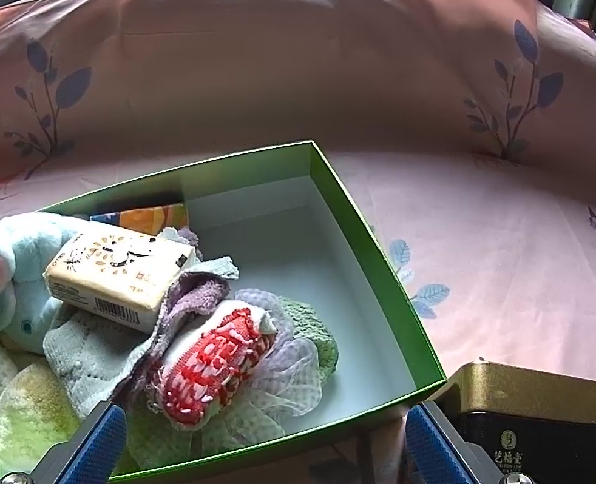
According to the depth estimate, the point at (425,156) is 416 millimeters from the camera.
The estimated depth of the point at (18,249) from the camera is 184 millimeters.
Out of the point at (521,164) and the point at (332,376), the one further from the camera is the point at (521,164).
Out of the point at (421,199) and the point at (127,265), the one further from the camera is the point at (421,199).
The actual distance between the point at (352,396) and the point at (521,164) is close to 402 millimeters.
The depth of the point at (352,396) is 230 millimeters.
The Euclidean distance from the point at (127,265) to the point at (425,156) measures 352 millimeters.
